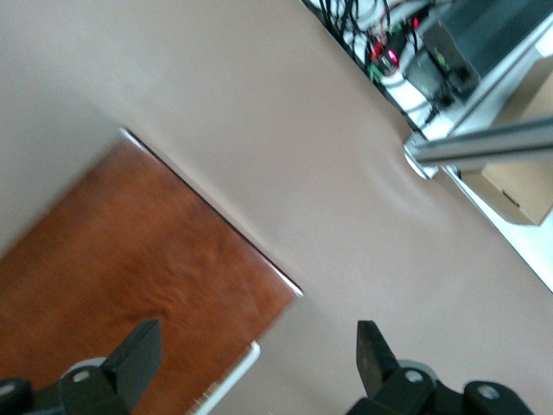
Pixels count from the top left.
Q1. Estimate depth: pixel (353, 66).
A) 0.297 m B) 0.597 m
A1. B) 0.597 m

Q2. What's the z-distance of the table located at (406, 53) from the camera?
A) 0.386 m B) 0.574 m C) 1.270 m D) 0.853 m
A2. B) 0.574 m

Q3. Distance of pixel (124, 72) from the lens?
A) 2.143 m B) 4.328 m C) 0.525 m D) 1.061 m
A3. C) 0.525 m

